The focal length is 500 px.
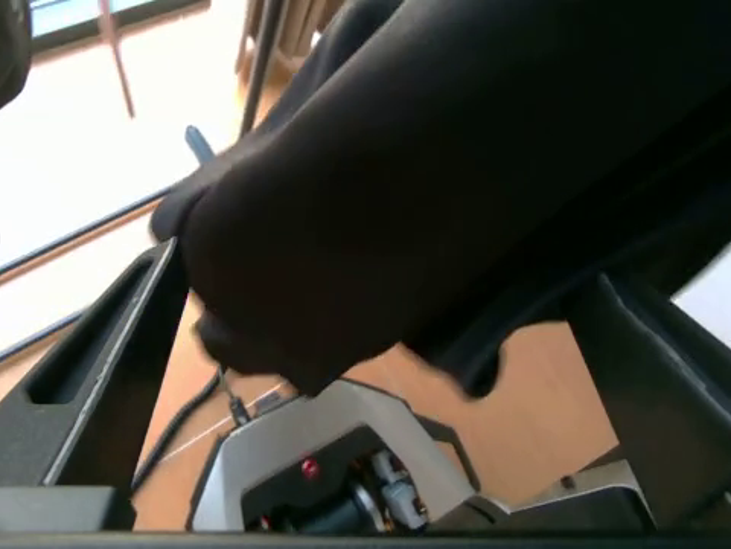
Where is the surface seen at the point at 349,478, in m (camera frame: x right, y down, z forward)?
(-0.035, 0.410, 1.002)

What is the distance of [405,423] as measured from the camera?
100.9 centimetres

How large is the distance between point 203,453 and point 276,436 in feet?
0.997

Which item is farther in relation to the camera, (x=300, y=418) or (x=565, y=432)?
(x=565, y=432)

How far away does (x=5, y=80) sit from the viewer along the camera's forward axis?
0.512 metres

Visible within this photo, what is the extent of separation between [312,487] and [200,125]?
0.920m

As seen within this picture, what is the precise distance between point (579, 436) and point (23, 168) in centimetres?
158.4

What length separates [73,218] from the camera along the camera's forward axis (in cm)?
112.8

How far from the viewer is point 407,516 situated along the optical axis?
1.020 metres

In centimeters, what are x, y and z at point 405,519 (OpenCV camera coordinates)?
(8.0, 49.7, 101.6)

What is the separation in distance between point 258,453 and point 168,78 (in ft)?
3.195

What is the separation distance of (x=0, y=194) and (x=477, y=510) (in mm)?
1193

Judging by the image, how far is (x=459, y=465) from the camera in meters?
1.073

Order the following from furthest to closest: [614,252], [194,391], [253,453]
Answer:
1. [194,391]
2. [253,453]
3. [614,252]

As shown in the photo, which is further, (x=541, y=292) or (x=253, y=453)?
(x=253, y=453)

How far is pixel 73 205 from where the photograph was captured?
1134 millimetres

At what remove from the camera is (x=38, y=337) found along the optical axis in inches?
41.56

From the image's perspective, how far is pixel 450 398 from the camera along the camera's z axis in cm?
131.6

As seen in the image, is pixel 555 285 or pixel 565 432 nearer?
pixel 555 285

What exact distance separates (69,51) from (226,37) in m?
0.392

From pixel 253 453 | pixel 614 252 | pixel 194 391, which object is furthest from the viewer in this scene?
pixel 194 391

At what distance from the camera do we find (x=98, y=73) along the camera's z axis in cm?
121.2

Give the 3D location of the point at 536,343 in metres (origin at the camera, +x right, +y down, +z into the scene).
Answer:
(0.486, 0.198, 1.454)
